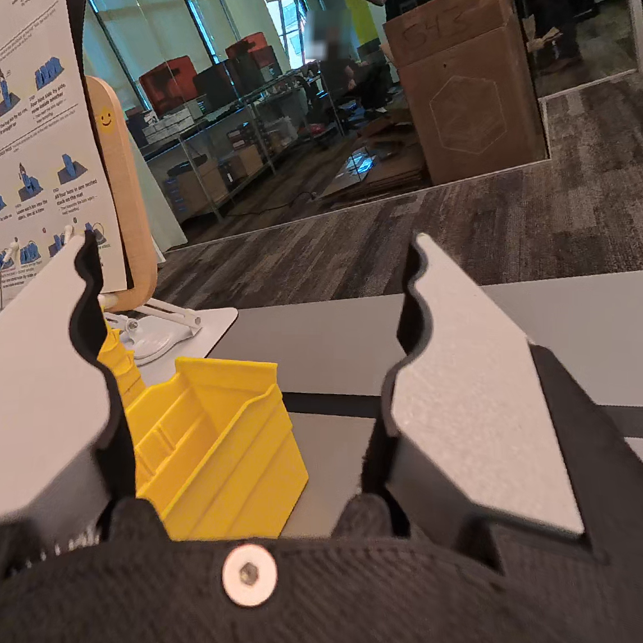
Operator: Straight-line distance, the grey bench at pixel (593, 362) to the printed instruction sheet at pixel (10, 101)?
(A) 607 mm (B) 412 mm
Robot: A
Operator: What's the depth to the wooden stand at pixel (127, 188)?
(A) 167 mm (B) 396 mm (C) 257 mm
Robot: B
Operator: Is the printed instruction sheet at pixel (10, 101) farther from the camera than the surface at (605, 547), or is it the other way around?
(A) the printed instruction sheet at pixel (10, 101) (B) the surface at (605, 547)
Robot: A
